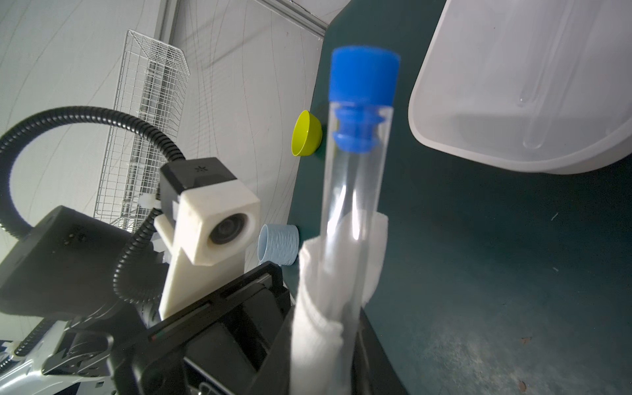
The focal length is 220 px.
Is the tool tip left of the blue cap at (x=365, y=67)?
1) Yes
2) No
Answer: 1) Yes
